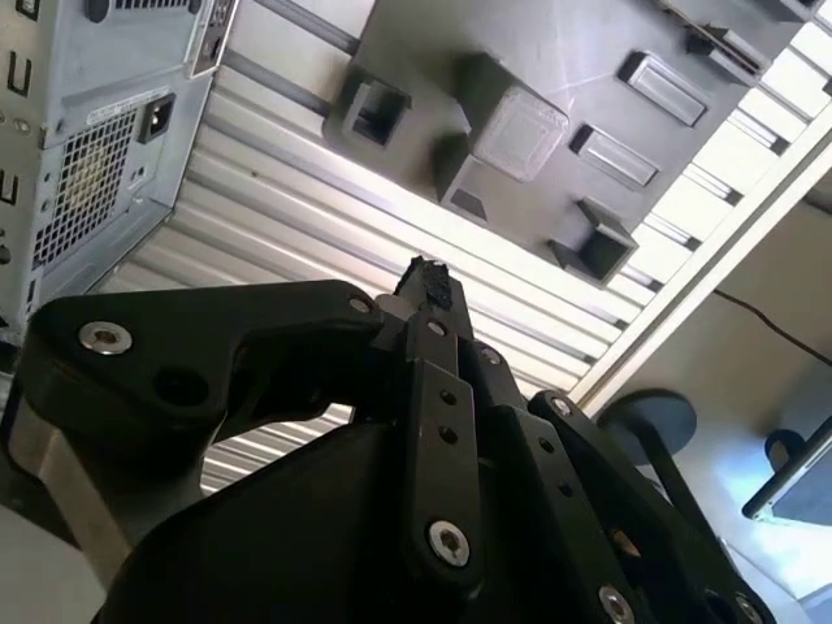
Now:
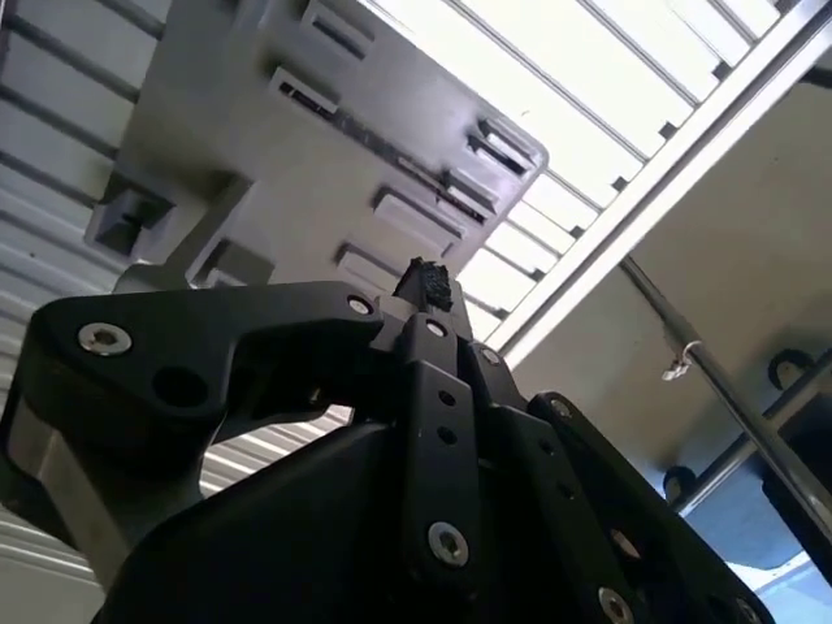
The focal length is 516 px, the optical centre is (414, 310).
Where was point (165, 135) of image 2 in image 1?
[412, 17]
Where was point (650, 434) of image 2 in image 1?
[746, 400]
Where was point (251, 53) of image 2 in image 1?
out of view
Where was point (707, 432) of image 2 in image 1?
[809, 393]
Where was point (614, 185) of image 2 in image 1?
out of view
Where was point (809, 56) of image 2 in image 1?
out of view
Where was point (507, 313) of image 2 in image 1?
[739, 202]
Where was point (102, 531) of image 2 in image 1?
on the gripper
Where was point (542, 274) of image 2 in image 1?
[785, 151]
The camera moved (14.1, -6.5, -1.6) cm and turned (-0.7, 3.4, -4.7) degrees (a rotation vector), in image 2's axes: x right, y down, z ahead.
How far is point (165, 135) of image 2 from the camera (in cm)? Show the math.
Match in image 1: (412, 17)
Lens distortion: small
With the camera's turn undone = (412, 17) rotated by (0.7, -3.4, 4.7) degrees = (406, 8)
Parallax in x = 406 - 165 = 241 px
Pixels from centre = 406 - 414 = -8 px
Depth = (focal length * move right - pixels from centre * move ahead) / parallax = (516 * 14.1 - (-8) * (-1.6)) / 241 = (7275.6 - 12.8) / 241 = 7262.8 / 241 = 30.1 cm
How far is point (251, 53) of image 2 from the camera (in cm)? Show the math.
Match in image 1: out of view, so can't triangulate
Depth: about 27.5 cm
